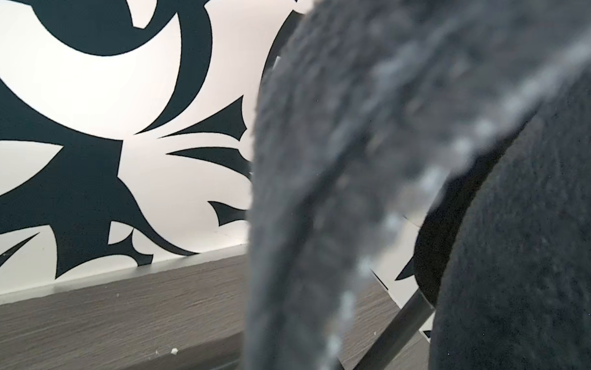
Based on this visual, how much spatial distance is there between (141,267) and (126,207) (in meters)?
0.103

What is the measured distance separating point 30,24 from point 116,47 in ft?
0.217

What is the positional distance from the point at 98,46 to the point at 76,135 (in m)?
0.089

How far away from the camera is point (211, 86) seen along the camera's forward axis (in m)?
0.371

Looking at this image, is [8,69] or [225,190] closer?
[8,69]

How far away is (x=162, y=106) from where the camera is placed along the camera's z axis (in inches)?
13.70

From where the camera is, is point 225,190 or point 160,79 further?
point 225,190

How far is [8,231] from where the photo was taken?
0.319 metres

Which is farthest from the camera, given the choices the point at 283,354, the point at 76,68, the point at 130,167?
the point at 130,167

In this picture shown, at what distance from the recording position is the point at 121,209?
0.389 m

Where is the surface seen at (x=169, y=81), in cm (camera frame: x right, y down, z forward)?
(-13.7, -10.6, 33.6)

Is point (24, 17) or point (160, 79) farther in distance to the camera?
point (160, 79)

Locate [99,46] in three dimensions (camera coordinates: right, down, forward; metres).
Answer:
(-0.180, -0.120, 0.277)

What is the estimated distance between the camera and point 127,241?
42.2 centimetres

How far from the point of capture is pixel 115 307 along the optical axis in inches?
15.00

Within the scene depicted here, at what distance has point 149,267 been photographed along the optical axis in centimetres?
46.1

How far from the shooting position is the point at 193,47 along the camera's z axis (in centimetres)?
33.1

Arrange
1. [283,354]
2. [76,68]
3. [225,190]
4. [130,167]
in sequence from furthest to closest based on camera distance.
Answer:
[225,190], [130,167], [76,68], [283,354]

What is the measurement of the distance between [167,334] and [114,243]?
12.8 centimetres

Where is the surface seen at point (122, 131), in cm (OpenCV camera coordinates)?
(-18.9, -5.6, 33.6)

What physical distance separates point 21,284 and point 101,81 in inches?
9.83

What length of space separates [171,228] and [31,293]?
6.71 inches

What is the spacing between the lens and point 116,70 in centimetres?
29.7
